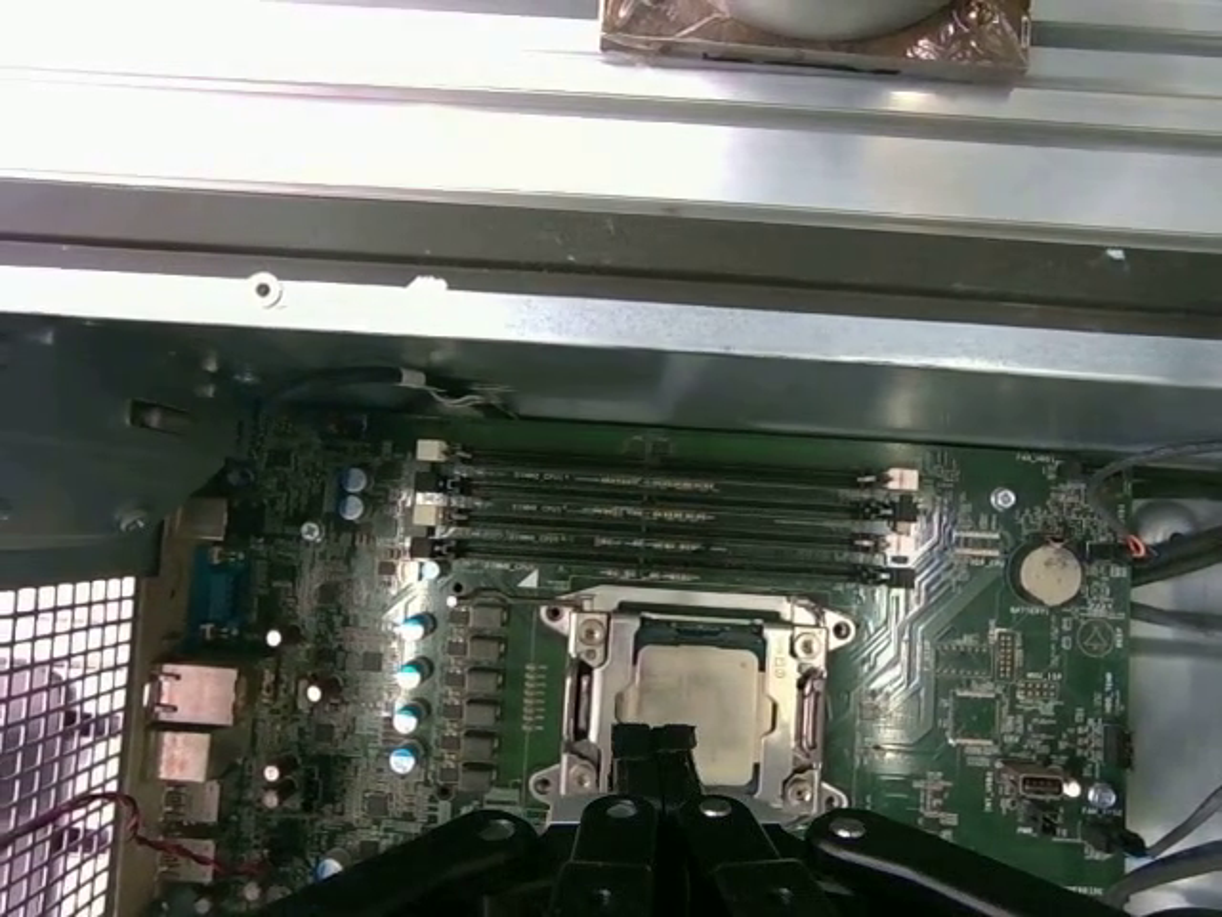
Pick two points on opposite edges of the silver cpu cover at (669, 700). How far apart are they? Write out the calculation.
Real size ≈ 8.1 cm
Opposite edges: (566, 694), (822, 709)
Apparent size = √((822 − 566)² + (709 − 694)²) = 256 px
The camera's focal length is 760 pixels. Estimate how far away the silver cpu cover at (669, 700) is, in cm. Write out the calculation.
Distance = focal length × real size / apparent size = 760 × 8.1 / 256 = 24.0 cm
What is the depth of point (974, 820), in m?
0.244
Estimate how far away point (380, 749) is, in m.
0.246
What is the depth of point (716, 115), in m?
0.285
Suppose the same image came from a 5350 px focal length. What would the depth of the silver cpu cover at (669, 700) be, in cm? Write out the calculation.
Distance = focal length × real size / apparent size = 5350 × 8.1 / 256 = 169.3 cm
